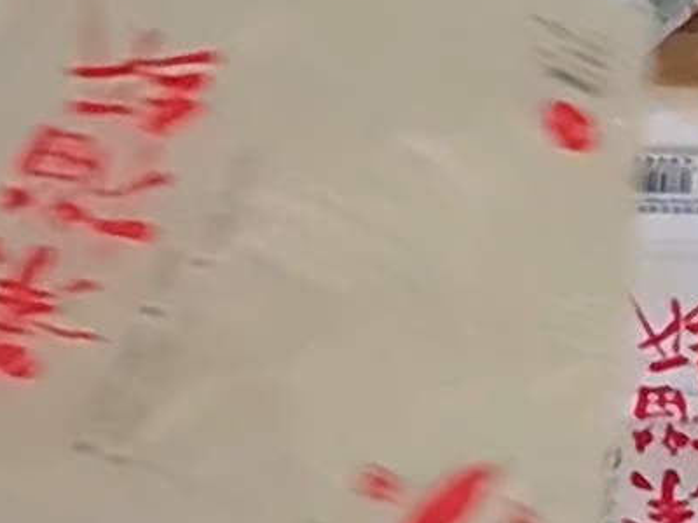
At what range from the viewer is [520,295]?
0.62 metres

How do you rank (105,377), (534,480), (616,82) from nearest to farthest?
(105,377), (534,480), (616,82)

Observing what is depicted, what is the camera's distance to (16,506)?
0.47 meters

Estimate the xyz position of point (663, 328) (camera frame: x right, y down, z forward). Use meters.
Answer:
(0.223, 0.049, 0.761)

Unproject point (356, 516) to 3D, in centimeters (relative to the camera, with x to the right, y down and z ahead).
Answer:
(0.7, 11.8, 53.3)

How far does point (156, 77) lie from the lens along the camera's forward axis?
0.61 m

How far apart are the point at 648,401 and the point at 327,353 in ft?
0.86

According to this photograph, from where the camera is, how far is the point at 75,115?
58.0 centimetres

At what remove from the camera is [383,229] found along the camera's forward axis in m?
0.61

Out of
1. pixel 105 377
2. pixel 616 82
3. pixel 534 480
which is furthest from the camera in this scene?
pixel 616 82

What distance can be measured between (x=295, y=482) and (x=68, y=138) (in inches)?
7.76

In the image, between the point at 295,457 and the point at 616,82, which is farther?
the point at 616,82

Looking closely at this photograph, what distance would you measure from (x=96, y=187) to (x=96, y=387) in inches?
4.07

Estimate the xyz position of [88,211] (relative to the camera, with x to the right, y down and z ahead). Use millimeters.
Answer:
(-115, -24, 555)

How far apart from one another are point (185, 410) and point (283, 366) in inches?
2.07

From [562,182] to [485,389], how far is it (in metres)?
0.16

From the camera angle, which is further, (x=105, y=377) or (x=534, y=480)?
(x=534, y=480)

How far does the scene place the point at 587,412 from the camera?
23.58 inches

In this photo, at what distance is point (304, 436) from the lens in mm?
545

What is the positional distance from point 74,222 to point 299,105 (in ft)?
0.47

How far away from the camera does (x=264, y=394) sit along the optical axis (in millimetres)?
545

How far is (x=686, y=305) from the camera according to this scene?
2.528ft
